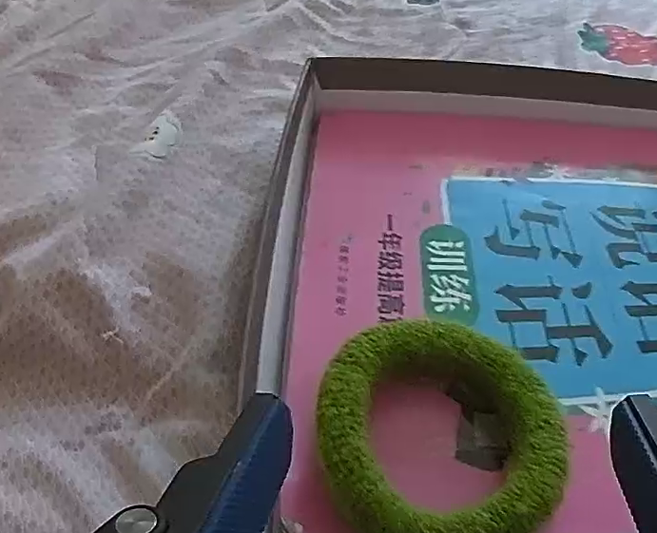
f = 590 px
The depth of the point at (x=206, y=449) is 18 cm.
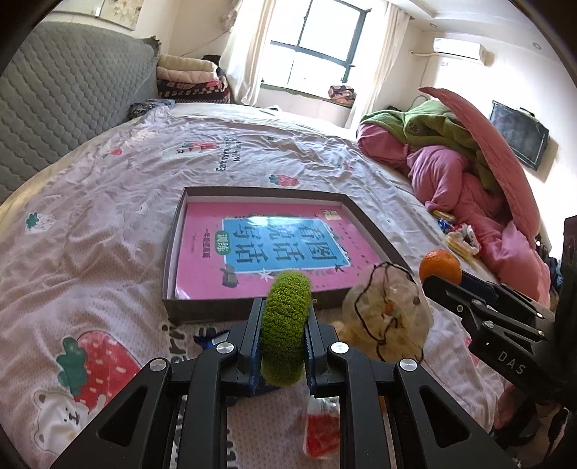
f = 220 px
The depth of the point at (x=340, y=106) is 256 cm.
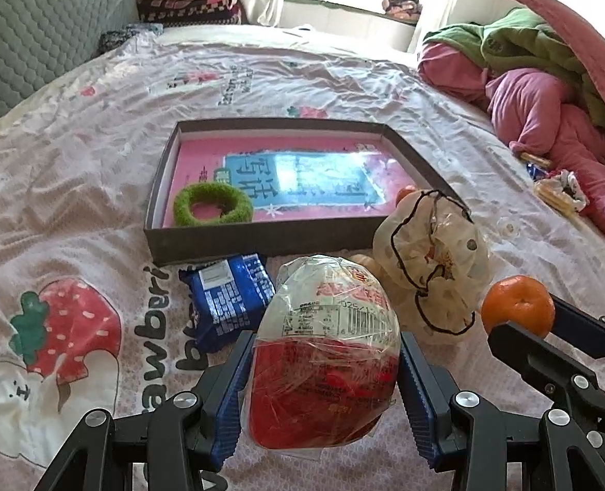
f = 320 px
The depth of the point at (x=148, y=120) is 42 cm.
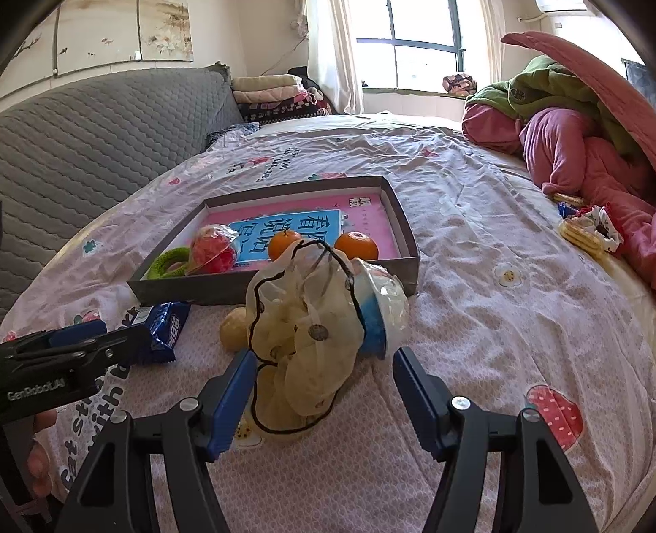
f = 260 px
The depth of the point at (x=290, y=241) is 25 cm.
